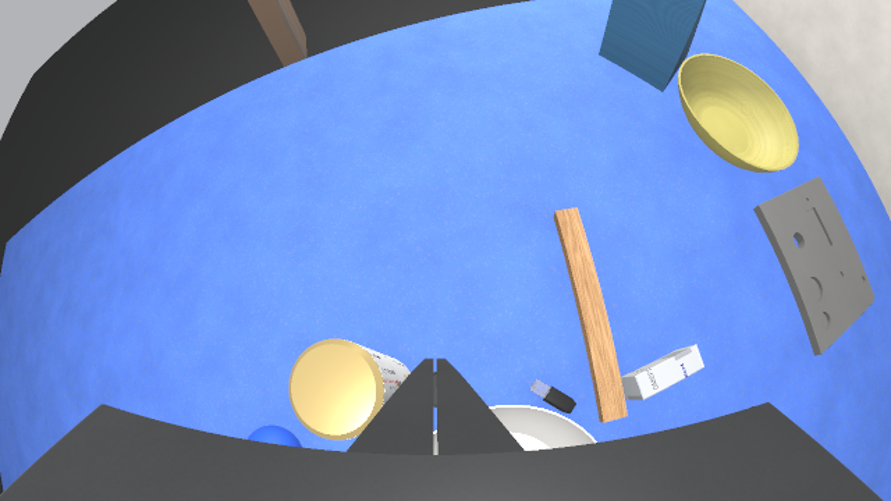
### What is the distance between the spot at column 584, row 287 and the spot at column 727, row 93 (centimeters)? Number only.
37.8

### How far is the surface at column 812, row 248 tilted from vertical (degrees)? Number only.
89

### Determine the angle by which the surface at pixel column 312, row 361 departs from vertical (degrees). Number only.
89

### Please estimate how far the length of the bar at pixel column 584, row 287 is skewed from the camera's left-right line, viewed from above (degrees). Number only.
82

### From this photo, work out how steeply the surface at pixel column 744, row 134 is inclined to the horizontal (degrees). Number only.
3

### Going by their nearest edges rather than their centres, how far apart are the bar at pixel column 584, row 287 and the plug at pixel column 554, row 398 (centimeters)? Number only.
2.0

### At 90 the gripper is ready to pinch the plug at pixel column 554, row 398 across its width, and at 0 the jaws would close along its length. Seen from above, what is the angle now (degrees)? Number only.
35

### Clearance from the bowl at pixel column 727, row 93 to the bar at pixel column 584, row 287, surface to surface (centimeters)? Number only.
18.0

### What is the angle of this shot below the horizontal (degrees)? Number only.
69

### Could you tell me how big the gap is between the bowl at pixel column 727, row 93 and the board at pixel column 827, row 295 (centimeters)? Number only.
3.4

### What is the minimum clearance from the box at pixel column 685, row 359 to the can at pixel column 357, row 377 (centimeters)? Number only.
18.7

